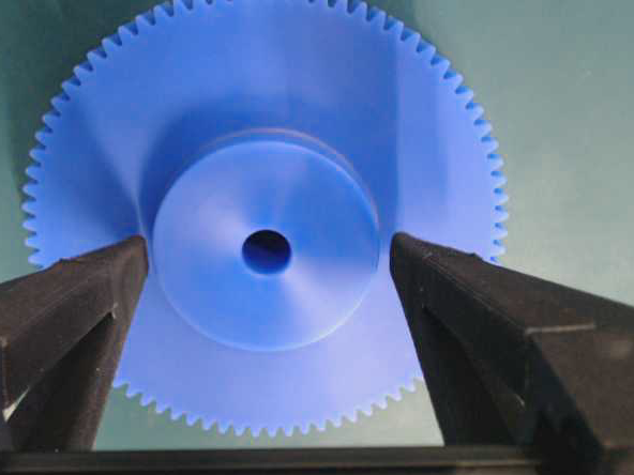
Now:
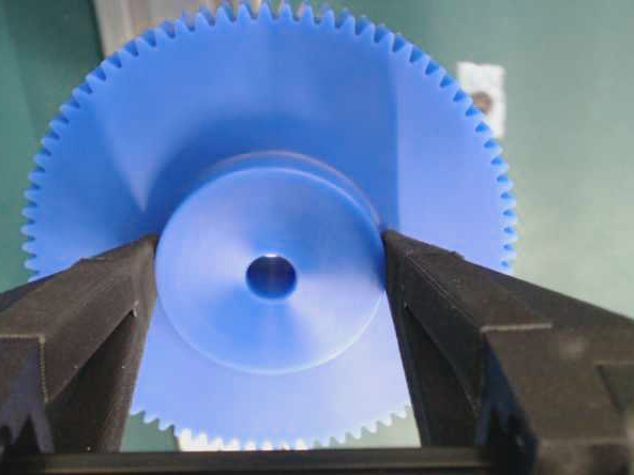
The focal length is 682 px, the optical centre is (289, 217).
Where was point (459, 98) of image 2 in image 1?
moved
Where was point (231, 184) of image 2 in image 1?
moved
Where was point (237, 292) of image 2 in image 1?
moved
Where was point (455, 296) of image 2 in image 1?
on the gripper
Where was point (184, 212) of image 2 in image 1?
moved
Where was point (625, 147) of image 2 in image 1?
hidden
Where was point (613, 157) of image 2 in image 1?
hidden
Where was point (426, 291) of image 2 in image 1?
on the gripper
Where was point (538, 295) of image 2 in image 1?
on the gripper
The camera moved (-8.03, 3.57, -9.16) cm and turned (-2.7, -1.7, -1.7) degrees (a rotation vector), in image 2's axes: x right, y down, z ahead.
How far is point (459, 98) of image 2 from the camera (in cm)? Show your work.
In image 1: it moved, so can't triangulate
Estimated depth ≈ 15.9 cm
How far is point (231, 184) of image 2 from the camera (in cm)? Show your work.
In image 1: it moved, so can't triangulate
Estimated depth ≈ 15.0 cm
